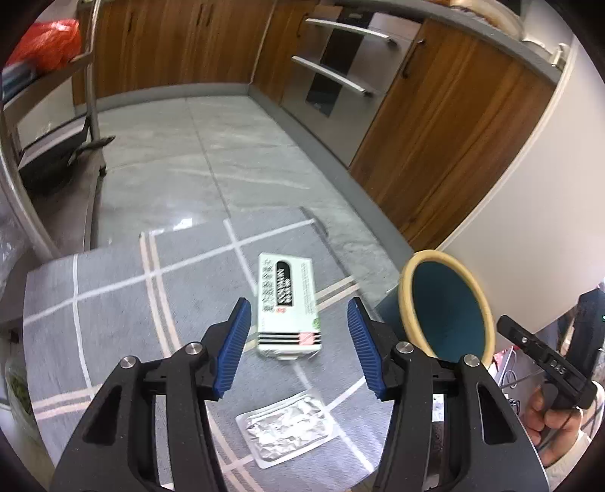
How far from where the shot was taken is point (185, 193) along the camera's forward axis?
2.148 ft

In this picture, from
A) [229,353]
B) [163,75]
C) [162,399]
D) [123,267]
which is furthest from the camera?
[163,75]

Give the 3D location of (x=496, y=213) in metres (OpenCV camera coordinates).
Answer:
(0.387, -0.069, 0.329)

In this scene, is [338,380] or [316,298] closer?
[338,380]

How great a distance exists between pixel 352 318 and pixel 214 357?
6.9 cm

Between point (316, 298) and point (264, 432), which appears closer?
point (264, 432)

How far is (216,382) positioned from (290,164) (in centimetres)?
93.6

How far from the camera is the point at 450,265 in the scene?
0.40 m

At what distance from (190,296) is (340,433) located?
24.0cm

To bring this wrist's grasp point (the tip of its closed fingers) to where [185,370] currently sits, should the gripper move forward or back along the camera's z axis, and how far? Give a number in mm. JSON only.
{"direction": "back", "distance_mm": 68}

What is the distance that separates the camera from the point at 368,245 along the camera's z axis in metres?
0.75

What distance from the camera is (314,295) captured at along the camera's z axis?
284 mm

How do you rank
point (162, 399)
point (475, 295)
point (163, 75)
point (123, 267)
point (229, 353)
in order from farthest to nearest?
point (163, 75) → point (475, 295) → point (123, 267) → point (162, 399) → point (229, 353)

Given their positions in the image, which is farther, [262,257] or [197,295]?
[262,257]

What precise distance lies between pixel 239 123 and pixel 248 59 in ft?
1.91

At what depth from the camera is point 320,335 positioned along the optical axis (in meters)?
0.25

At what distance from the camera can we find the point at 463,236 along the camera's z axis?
0.41m

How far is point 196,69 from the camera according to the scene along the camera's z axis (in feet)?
3.28

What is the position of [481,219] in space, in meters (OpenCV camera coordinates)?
(0.369, -0.059, 0.362)

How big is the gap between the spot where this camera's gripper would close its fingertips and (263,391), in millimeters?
149

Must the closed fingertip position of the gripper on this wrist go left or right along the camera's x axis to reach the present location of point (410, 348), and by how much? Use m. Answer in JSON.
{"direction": "right", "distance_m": 0.042}

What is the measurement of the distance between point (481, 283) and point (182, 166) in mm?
960

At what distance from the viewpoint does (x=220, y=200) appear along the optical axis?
0.68 m

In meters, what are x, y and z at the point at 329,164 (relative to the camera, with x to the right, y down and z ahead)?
(0.121, -0.335, 0.880)

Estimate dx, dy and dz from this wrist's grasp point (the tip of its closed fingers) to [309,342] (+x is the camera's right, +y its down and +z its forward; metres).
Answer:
(0.012, 0.070, 0.114)

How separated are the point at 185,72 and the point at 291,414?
161.4 centimetres

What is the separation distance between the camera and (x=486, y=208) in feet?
1.14
